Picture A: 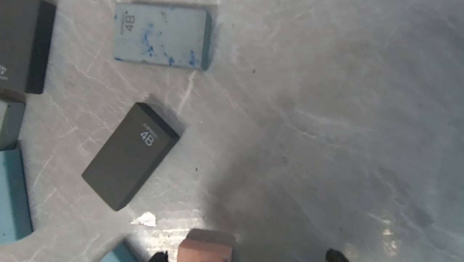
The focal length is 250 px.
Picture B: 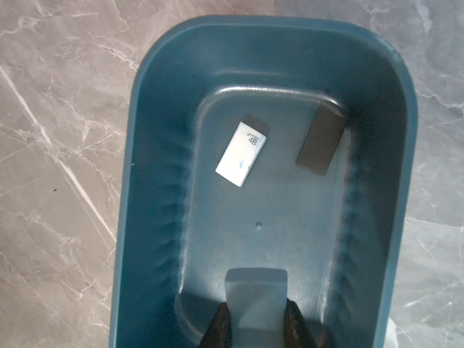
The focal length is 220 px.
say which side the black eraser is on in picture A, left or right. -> left
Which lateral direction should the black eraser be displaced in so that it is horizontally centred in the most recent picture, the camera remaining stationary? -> left
